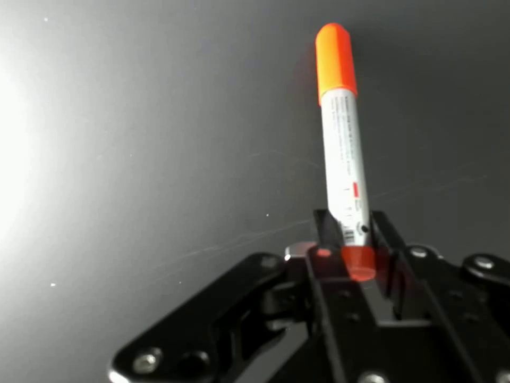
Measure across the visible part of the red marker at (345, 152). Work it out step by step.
Actual size ≈ 1.6 cm
Opposite edges: (324, 154), (361, 151)
Size in pixels = √((361 - 324)² + (154 - 151)²) = 37 px
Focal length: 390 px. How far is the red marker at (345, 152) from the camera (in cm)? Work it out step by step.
Distance from the camera = focal length × actual size / size in pixels = 390 × 1.6 / 37 = 16.9 cm
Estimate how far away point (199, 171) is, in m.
0.237
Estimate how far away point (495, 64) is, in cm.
23.8
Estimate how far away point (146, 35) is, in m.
0.216
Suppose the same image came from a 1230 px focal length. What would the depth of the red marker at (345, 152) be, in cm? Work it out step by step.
Distance from the camera = focal length × actual size / size in pixels = 1230 × 1.6 / 37 = 53.2 cm
